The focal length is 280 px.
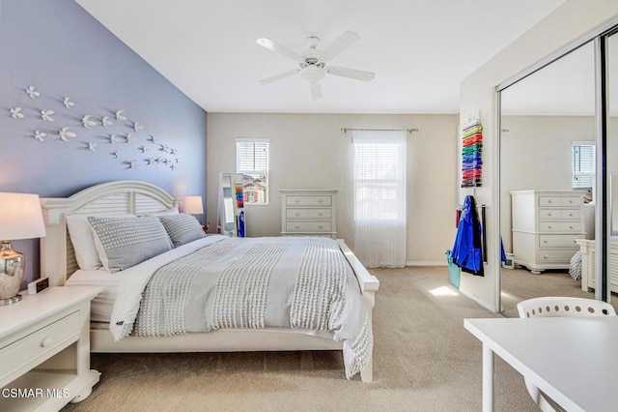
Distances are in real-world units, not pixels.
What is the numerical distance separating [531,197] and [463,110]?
149 centimetres

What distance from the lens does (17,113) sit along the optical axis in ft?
5.64

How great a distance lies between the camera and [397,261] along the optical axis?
4793 mm

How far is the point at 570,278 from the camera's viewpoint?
6.83ft

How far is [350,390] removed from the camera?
174 centimetres

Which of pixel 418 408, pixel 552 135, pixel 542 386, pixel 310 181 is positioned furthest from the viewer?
pixel 310 181

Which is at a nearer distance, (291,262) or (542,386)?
(542,386)

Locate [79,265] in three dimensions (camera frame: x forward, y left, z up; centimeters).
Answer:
(197, 164, -42)

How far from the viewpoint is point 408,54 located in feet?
9.41

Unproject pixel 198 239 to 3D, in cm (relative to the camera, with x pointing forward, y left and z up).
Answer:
(308, 123, -37)

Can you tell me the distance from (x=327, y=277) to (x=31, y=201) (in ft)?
5.63

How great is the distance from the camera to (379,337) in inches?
95.0

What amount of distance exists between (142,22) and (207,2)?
697mm

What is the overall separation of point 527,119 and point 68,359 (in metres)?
4.00

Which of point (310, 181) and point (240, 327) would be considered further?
point (310, 181)

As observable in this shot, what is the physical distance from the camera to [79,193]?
2.06 metres

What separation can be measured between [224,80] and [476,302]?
4.06 metres

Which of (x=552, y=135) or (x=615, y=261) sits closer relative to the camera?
(x=615, y=261)

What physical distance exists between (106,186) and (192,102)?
237 centimetres

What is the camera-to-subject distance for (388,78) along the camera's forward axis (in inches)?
136

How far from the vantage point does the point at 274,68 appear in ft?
10.3

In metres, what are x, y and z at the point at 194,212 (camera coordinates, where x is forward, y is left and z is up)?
(3.78, 1.57, -0.09)

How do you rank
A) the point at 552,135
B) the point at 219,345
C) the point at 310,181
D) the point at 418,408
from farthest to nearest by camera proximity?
the point at 310,181 → the point at 552,135 → the point at 219,345 → the point at 418,408
